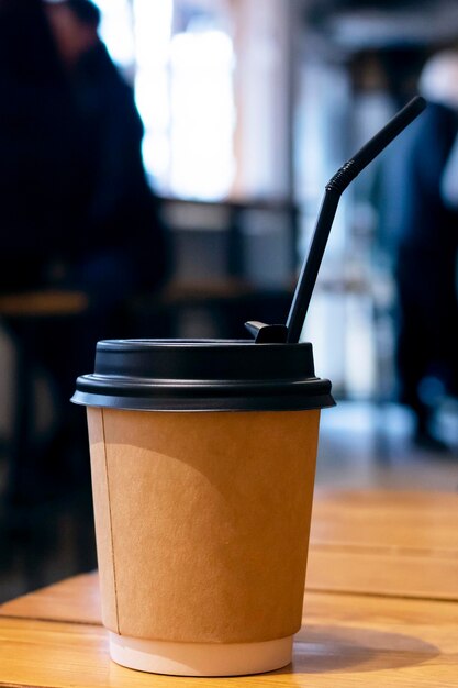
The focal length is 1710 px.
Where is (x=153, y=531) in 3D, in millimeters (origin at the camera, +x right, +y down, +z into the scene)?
(-44, 108, 989)

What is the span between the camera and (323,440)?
8271 mm

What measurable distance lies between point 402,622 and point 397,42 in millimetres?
13118

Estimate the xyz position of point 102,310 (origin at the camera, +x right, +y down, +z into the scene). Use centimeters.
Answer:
(-37, -10, 498)

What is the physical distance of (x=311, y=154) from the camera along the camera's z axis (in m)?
12.9

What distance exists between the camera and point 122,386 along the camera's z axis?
0.97 m

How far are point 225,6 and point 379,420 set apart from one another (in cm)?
306

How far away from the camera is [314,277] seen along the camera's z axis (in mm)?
1024

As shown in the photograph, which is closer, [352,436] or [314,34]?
[352,436]

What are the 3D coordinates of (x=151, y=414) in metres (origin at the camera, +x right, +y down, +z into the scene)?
(-0.04, 0.04, 0.97)

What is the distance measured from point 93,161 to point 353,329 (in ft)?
27.9

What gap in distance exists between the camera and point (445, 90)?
727 centimetres

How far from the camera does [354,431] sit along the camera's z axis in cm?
912

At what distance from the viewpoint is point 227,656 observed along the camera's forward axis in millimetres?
993

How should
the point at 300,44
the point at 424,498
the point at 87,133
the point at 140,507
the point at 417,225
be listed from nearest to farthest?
the point at 140,507 → the point at 424,498 → the point at 87,133 → the point at 417,225 → the point at 300,44

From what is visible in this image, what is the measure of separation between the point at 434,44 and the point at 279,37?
2345 mm

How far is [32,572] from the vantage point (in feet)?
11.0

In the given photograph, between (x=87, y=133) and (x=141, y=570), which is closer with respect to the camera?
(x=141, y=570)

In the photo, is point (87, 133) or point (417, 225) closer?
point (87, 133)

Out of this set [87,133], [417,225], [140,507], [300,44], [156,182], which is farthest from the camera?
[300,44]

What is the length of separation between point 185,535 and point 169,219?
21.6 feet

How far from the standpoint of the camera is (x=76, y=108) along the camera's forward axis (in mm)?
4620

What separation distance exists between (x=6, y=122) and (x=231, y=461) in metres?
3.52
